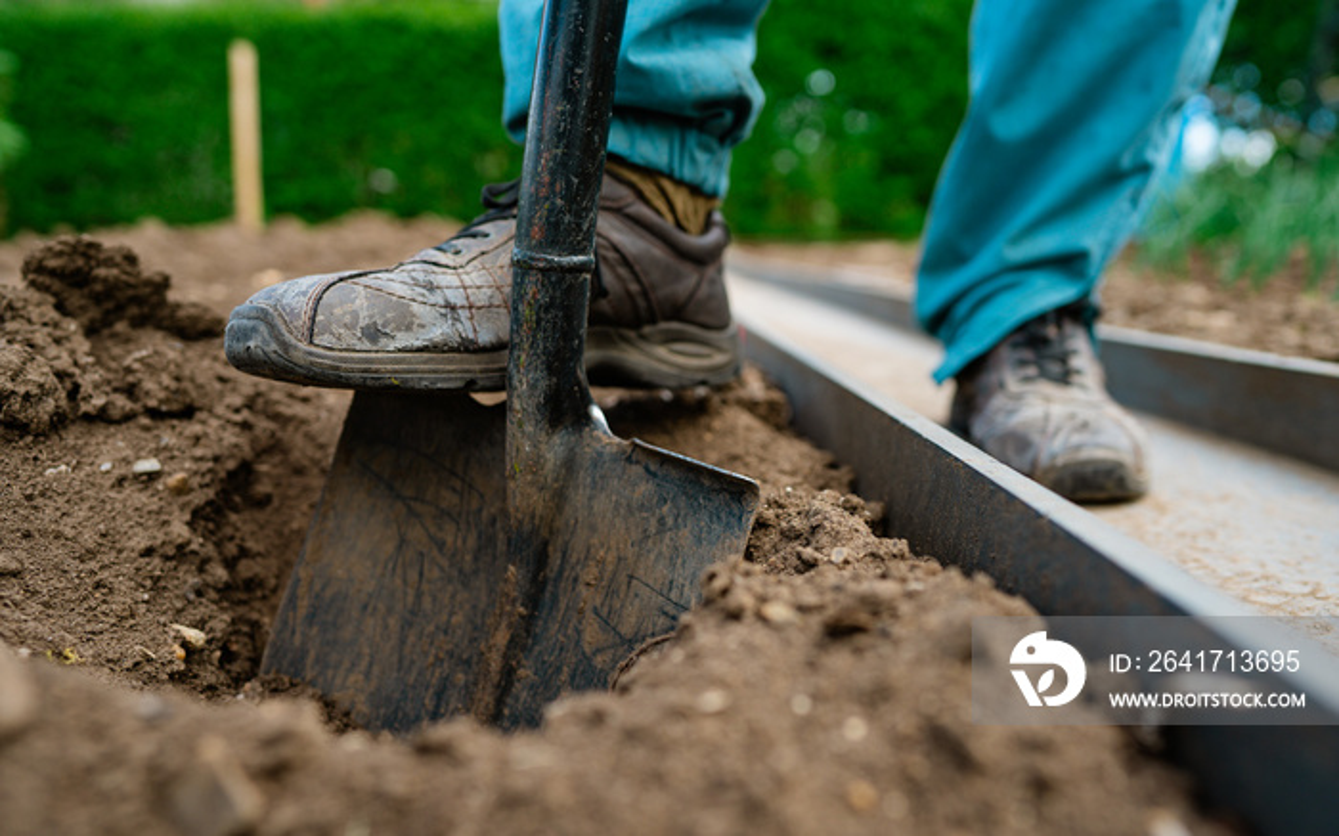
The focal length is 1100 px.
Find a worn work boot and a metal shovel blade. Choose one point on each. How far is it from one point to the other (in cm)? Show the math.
Worn work boot: at (475, 310), depth ≈ 57.1 cm
Metal shovel blade: at (461, 584), depth ≈ 57.7 cm
Gap across the image ≈ 14.3 cm
Depth gap = 57.7 − 57.1 = 0.6 cm
Total distance = √(gap across the image² + depth gap²) = √(14.3² + 0.6²) = 14.3 cm
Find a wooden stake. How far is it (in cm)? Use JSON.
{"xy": [245, 134], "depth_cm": 237.6}
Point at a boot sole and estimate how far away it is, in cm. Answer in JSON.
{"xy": [481, 370], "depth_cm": 57.0}
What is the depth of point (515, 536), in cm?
55.6
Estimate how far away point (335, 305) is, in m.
0.540
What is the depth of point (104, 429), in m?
0.618
